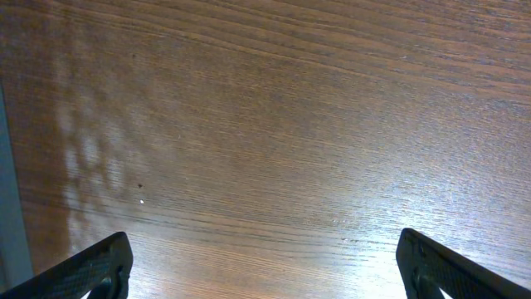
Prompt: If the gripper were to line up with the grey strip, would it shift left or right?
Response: The answer is left.

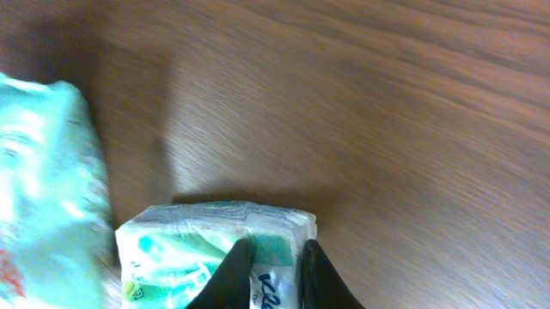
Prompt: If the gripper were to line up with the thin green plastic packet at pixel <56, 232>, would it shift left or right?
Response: The answer is left.

